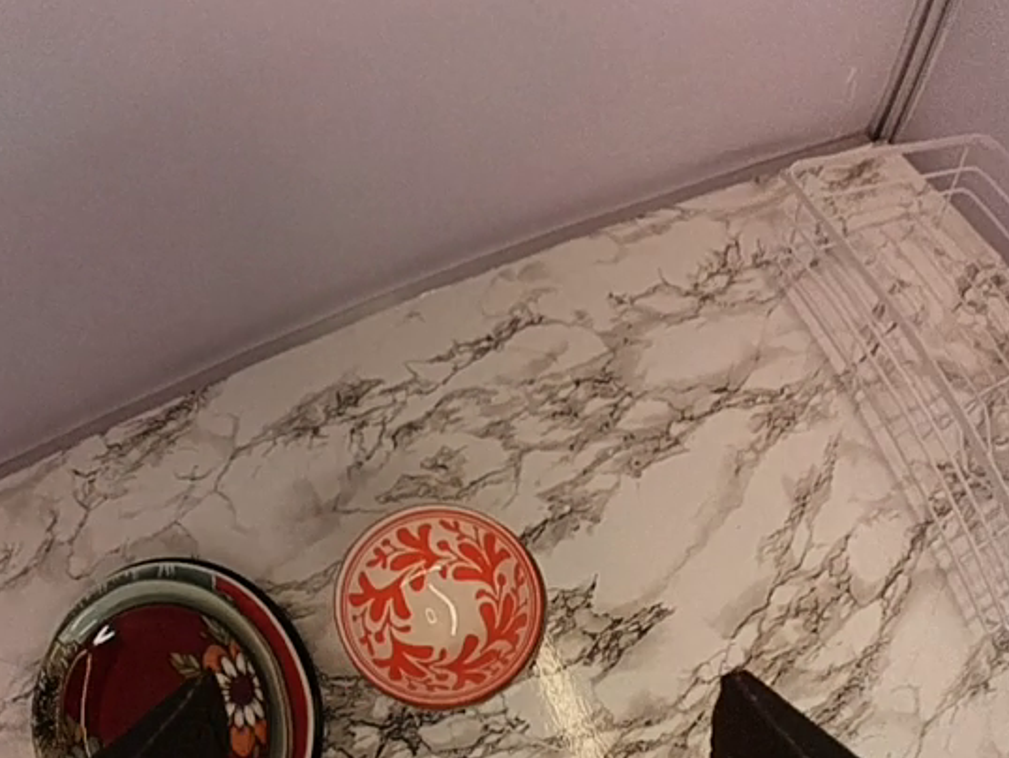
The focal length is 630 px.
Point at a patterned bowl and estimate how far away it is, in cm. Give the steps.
Location: (439, 599)
Edge pixels: (336, 607), (544, 607)
Apparent span = 544 - 336 = 208 px
Real span: about 11.6 cm
Distance from the camera = focal length * real span / apparent span = 630 * 11.6 / 208 = 35.1 cm
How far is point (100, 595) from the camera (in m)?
0.378
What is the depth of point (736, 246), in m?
0.544
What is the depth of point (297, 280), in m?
0.503
